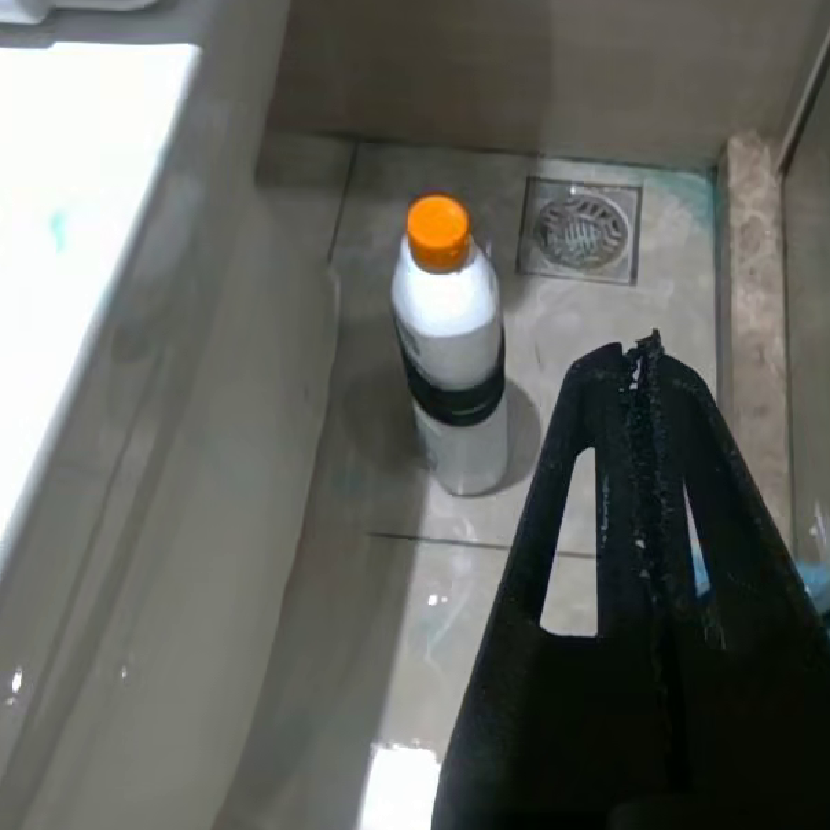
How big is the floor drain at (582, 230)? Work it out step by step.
Real size ≈ 9.7 cm
Edge pixels: (524, 224), (635, 236)
Apparent size = √((635 − 524)² + (236 − 224)²) = 112 px
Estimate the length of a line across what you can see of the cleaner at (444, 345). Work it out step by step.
Real size ≈ 5.7 cm
Edge pixels: (401, 351), (503, 338)
Apparent size = √((503 − 401)² + (351 − 338)²) = 103 px
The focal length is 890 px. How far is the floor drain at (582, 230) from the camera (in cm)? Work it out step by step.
Distance from the camera = focal length × real size ÷ apparent size = 890 × 9.7 ÷ 112 = 77.1 cm
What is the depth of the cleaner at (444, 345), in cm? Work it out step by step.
Distance from the camera = focal length × real size ÷ apparent size = 890 × 5.7 ÷ 103 = 49.3 cm
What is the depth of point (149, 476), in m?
0.29
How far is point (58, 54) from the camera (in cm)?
29.3
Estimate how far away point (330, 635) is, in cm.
62.4
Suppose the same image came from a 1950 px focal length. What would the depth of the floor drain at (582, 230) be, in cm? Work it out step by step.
Distance from the camera = focal length × real size ÷ apparent size = 1950 × 9.7 ÷ 112 = 168.9 cm
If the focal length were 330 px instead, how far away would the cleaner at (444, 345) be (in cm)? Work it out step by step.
Distance from the camera = focal length × real size ÷ apparent size = 330 × 5.7 ÷ 103 = 18.3 cm
